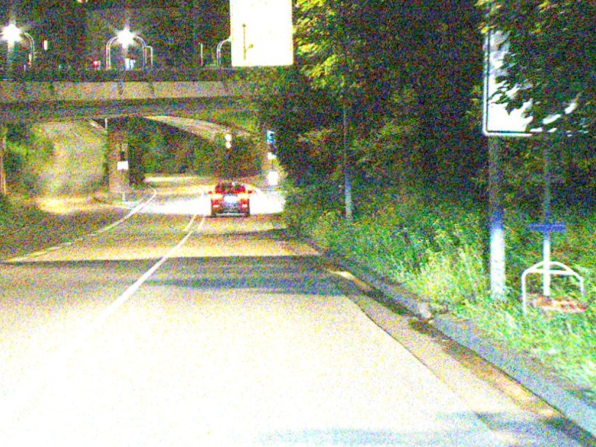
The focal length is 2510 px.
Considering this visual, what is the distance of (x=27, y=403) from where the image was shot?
59.0ft

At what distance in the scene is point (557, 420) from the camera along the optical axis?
16840mm

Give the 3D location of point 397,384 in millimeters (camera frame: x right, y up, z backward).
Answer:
(794, -1275, -20031)

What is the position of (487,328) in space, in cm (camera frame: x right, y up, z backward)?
(187, -103, -2474)

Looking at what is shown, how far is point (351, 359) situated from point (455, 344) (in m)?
1.86

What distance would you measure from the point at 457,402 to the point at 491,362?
152 inches

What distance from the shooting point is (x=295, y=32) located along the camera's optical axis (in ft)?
237

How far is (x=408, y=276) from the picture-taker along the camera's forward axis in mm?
38868

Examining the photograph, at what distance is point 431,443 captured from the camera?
1540cm

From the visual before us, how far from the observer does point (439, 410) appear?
57.9 feet

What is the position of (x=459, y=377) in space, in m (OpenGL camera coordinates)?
(1.32, -1.24, -20.46)

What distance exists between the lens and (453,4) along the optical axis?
46175 mm

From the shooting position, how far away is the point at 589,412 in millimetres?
16281

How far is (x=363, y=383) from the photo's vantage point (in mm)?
20091
